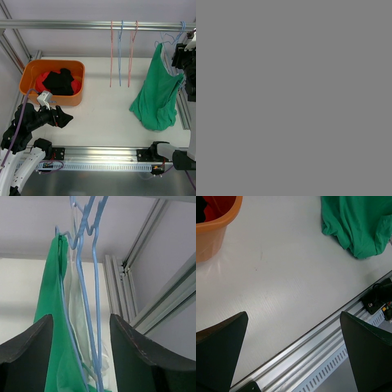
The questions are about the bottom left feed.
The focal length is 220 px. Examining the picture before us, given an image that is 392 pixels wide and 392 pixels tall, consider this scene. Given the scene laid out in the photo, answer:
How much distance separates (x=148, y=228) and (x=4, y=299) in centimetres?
48.8

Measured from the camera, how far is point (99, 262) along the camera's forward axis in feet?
2.555

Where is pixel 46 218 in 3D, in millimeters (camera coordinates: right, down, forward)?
(-149, -218, 610)

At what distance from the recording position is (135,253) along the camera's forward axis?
0.766m

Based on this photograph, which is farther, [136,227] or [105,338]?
[136,227]

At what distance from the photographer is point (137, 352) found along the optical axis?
0.084 meters

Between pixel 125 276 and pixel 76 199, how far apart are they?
341 mm

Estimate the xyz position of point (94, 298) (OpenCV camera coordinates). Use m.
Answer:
(-0.012, 0.015, 0.692)

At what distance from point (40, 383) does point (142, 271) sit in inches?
25.83

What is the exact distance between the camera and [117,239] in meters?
0.725

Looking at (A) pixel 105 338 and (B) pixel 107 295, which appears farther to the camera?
(B) pixel 107 295

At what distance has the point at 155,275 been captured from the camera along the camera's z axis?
25.46 inches

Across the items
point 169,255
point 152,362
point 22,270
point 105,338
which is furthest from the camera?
point 22,270

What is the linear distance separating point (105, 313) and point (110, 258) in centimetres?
20.8

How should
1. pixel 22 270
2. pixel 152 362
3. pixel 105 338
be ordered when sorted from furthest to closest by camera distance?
pixel 22 270 → pixel 105 338 → pixel 152 362

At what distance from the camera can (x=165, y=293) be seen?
381mm

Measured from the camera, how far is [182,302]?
0.367 m

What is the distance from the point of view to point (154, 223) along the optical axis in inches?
25.60

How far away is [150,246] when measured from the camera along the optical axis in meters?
0.682

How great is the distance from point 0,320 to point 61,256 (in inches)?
14.07

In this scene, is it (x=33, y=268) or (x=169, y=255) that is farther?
(x=33, y=268)

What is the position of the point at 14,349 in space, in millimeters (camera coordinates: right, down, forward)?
(-34, 22, 84)

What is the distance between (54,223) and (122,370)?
597 mm
